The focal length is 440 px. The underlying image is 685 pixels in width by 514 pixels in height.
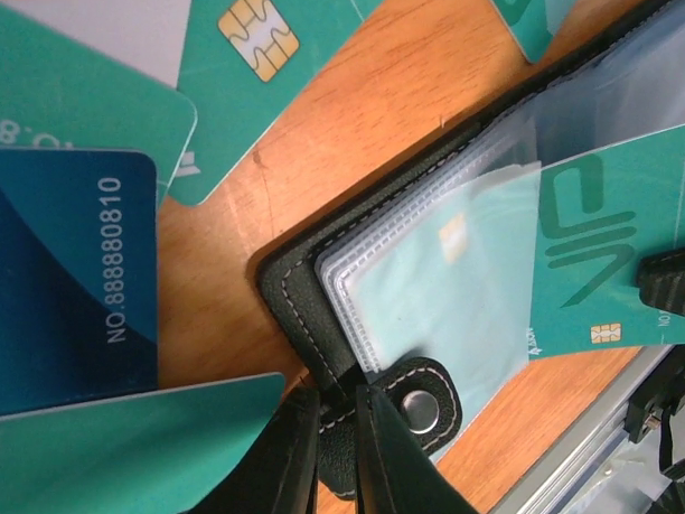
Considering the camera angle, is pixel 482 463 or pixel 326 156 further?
pixel 482 463

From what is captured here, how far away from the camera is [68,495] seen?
7.7cm

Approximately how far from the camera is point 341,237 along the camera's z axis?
0.08 metres

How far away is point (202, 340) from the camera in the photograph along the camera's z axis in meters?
0.08

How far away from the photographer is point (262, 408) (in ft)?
0.31

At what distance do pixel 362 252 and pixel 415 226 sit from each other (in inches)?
0.54

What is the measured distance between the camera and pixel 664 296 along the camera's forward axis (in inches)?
4.37

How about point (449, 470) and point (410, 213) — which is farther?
point (449, 470)

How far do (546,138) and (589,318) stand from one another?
5.7cm

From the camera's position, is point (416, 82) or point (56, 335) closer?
point (56, 335)

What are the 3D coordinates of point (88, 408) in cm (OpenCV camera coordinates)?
(-4.2, 2.5, 7.1)

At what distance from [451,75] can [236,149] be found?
1.87 inches

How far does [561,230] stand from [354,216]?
5.7cm

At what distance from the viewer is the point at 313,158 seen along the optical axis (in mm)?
78

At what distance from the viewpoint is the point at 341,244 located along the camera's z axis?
8.3 centimetres

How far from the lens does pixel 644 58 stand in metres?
0.10

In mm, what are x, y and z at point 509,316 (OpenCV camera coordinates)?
(48, 17, 127)

